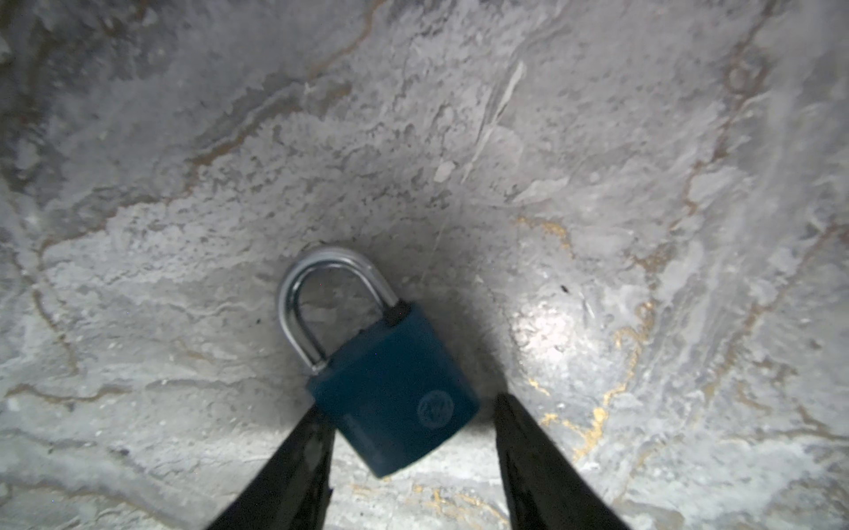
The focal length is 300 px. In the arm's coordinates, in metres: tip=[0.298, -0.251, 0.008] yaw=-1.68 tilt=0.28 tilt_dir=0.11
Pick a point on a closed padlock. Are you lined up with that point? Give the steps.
Closed padlock: pixel (377, 377)
Spot straight below the gripper: (414, 419)
Gap right in the image: about -0.009 m
Gap up in the image: about 0.022 m
Image right, in the arm's axes = (cos(yaw), sin(yaw)) = (cos(-1.68), sin(-1.68)) = (-0.109, -0.994)
Image up, in the arm's axes = (-sin(yaw), cos(yaw)) = (0.994, -0.109)
Move = gap right * image right + gap up * image up = -0.009 * (-0.109, -0.994) + 0.022 * (0.994, -0.109) = (0.023, 0.007) m
Target = tip + move = (0.298, -0.251) + (0.023, 0.007) = (0.321, -0.244) m
Length of the move = sqrt(0.023^2 + 0.007^2) = 0.024 m
Lined up (within 0.02 m)? 0.024 >= 0.02, so no
